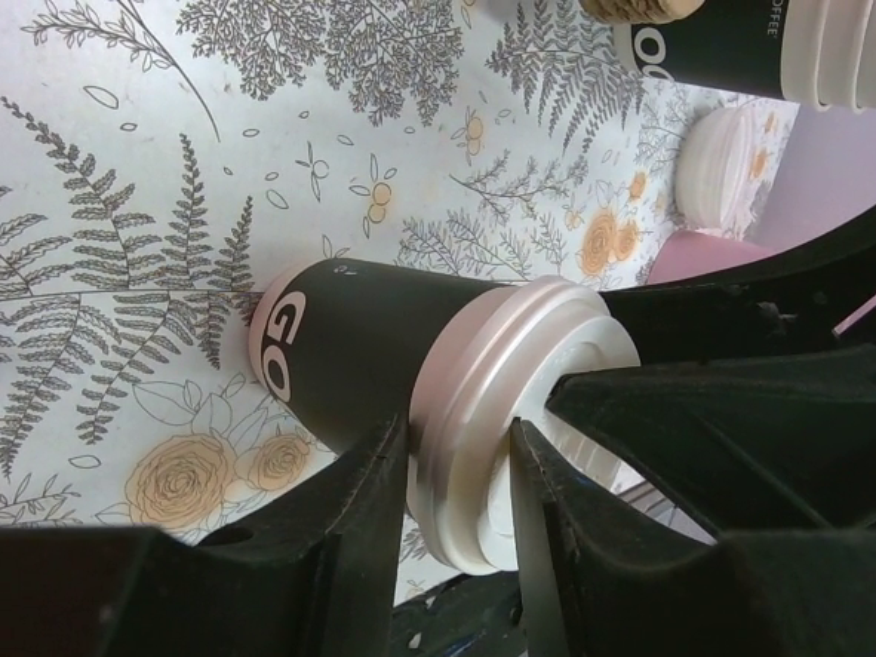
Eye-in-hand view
axial distance tip to the cup at [689, 252] = 28.2 cm
the cup at [689, 252] lateral position vs fingertips = 18.1 cm right
